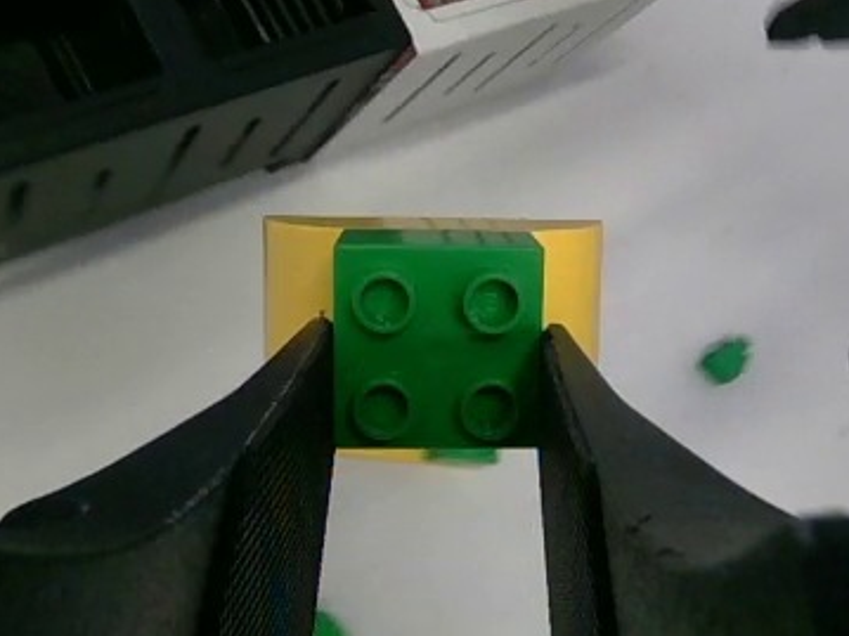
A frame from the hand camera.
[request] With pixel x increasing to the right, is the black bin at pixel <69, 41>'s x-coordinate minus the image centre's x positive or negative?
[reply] negative
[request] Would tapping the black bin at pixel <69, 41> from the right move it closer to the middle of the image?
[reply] no
